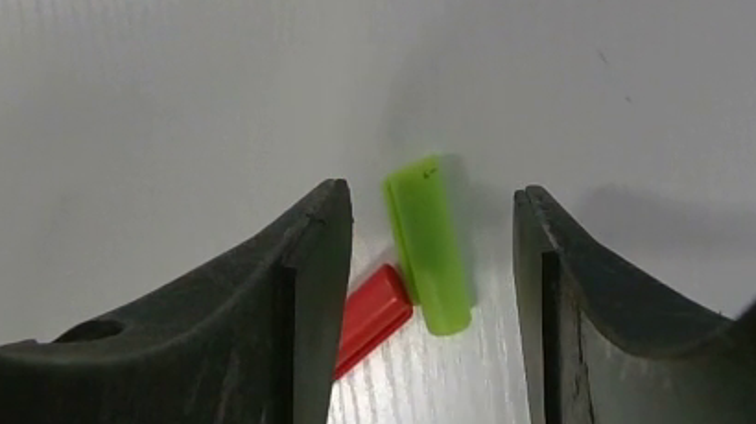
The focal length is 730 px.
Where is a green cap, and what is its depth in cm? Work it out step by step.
Position in the image: (432, 244)
Edge pixels: (408, 165), (452, 335)
Size in pixels = sqrt((452 - 408)^2 + (335 - 165)^2) = 176 px
True size: about 4.1 cm
Distance = focal length * true size / size in pixels = 730 * 4.1 / 176 = 17.0 cm
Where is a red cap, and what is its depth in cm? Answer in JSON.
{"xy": [373, 321], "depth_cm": 17.1}
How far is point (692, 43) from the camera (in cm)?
16.5
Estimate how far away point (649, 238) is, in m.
0.170
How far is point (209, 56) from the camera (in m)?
0.173
